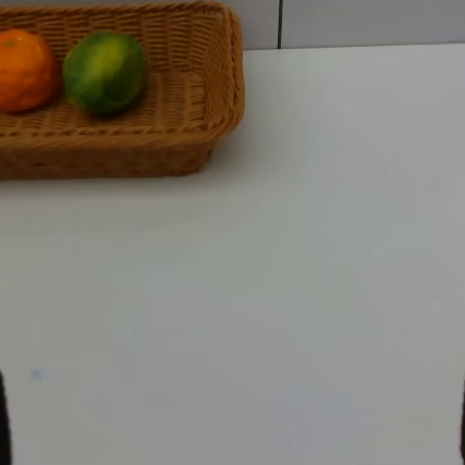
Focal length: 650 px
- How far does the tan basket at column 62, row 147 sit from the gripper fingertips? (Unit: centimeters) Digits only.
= 39.4
